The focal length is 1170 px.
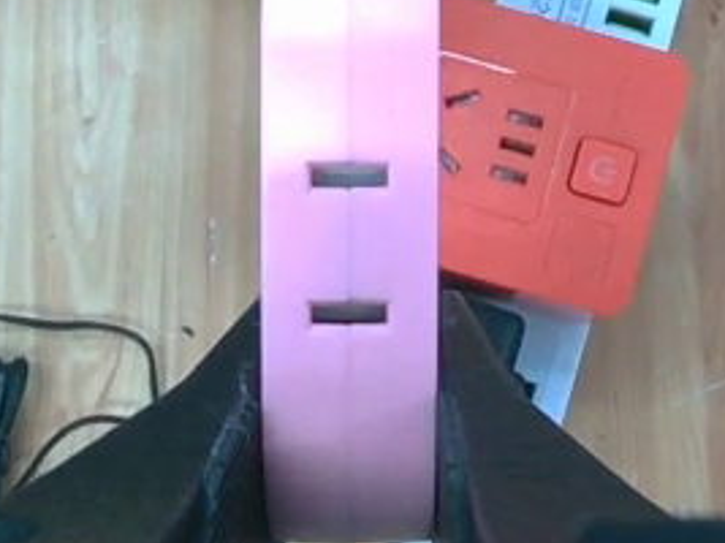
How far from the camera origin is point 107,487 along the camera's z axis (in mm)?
87

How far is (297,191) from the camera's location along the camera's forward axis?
10.6 cm

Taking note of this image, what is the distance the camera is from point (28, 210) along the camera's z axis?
349mm

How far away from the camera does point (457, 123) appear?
250 mm

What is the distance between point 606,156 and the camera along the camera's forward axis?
245 millimetres

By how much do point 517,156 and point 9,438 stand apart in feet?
0.575

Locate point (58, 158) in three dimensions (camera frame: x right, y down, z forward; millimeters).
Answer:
(-90, -34, 350)

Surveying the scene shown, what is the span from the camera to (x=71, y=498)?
3.35 inches

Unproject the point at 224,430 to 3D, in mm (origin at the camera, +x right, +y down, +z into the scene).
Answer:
(-11, 13, 100)

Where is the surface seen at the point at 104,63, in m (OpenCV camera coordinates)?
(-0.077, -0.063, 0.351)

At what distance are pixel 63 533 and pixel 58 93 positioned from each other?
292 millimetres

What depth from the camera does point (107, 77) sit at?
13.81 inches

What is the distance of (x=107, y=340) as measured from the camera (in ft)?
1.132

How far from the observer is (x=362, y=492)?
11.1 centimetres
